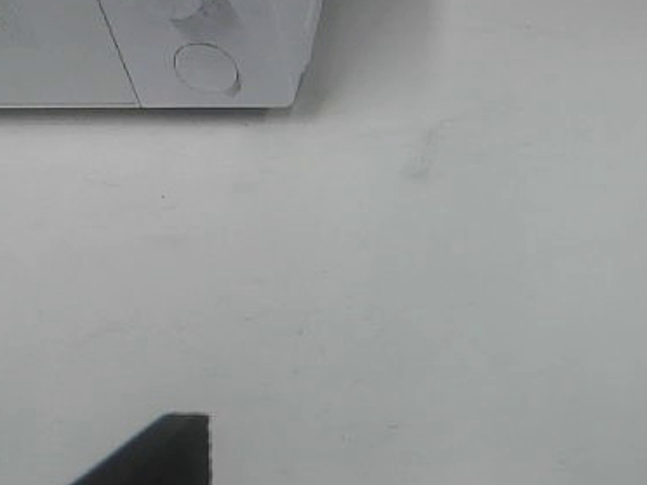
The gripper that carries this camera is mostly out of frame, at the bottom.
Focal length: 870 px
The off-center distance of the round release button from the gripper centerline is 13.5 cm left.
